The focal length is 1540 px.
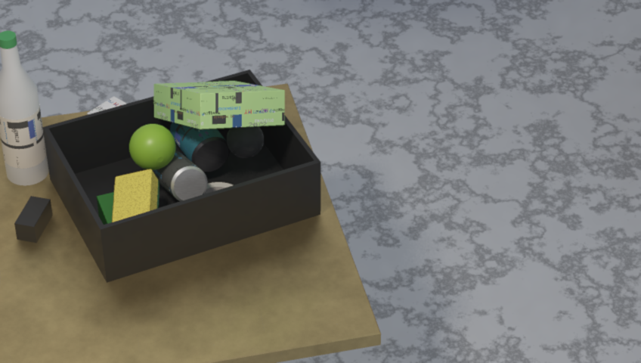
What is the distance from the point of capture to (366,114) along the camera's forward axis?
3.984m

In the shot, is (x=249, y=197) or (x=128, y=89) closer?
(x=249, y=197)

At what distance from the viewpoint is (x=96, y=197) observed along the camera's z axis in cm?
275.6

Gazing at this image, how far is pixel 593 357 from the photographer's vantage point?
3331mm

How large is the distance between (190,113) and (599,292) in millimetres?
1263

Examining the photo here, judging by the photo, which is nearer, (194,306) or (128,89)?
(194,306)

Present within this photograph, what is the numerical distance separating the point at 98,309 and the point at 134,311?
0.194 ft

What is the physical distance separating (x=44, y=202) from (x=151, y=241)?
235mm

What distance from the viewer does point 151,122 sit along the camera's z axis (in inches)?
110.89

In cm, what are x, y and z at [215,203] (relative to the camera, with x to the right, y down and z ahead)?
(-17.6, 3.8, 259.8)

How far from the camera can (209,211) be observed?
102.43 inches

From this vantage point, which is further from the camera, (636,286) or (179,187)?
(636,286)

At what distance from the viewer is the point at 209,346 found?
2481mm

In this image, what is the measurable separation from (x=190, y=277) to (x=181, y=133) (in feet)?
0.992

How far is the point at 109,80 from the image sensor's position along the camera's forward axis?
4092mm

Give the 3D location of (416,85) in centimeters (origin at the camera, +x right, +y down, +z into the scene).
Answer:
(25.3, -25.5, 408.2)

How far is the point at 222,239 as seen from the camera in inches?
104.55
